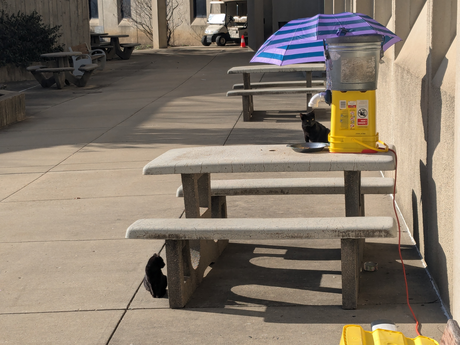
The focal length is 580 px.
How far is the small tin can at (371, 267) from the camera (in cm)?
398.6
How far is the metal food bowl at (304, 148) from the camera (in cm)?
385.2
